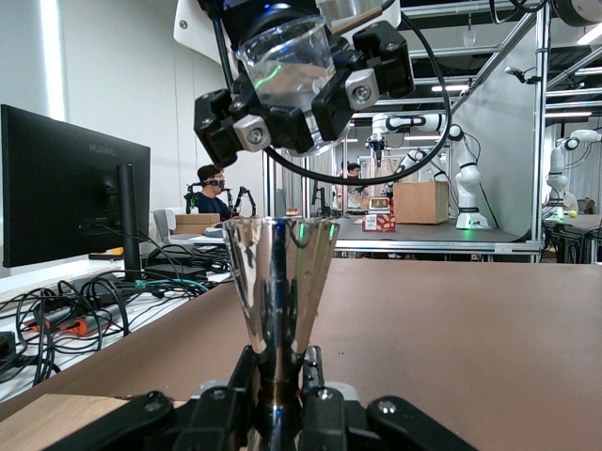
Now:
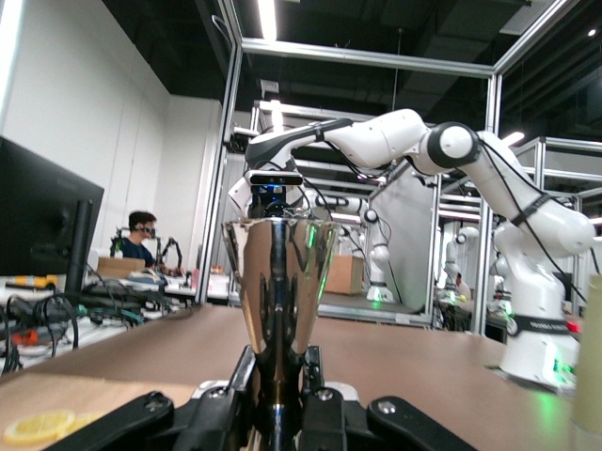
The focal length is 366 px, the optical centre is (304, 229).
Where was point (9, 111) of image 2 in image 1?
[70, 84]
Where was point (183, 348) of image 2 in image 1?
[243, 324]
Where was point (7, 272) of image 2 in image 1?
[58, 253]
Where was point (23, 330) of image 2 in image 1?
[72, 318]
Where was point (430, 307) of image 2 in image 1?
[538, 231]
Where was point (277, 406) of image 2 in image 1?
moved
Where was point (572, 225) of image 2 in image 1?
out of view
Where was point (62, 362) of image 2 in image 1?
[102, 361]
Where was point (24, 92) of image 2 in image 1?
[79, 62]
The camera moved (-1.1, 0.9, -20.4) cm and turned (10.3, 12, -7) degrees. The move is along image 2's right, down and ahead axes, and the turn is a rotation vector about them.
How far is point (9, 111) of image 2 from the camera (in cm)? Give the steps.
In image 1: (70, 84)
Lens distortion: small
Without the rotation = (70, 84) rotated by (-10.3, -12, 7) degrees = (-16, 104)
Parallax in x = -16 - 9 = -25 px
Pixels from centre = -16 - 304 = -320 px
Depth = (focal length · move right - pixels from centre · move ahead) / parallax = (366 · (-1.1) - (-320) · (-20.4)) / (-25) = (-402.6 - 6528) / (-25) = -6930.6 / (-25) = 277.2 cm
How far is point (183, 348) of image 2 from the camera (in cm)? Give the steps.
In image 1: (243, 324)
Lens distortion: small
Without the rotation = (243, 324) rotated by (-10.3, -12, 7) degrees = (135, 393)
Parallax in x = 135 - 183 = -48 px
Pixels from centre = 135 - 304 = -169 px
Depth = (focal length · move right - pixels from centre · move ahead) / parallax = (366 · (-1.1) - (-169) · (-20.4)) / (-48) = (-402.6 - 3447.6) / (-48) = -3850.2 / (-48) = 80.2 cm
